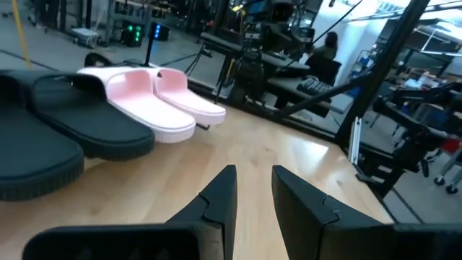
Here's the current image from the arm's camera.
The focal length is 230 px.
After a 40 centimeters push forward along its pointing axis, is the end effector still shy of the black slide at [65, 96]? Write 1 for yes and 0 for no. 0
left or right of the gripper, the black slide at [65, 96]? left
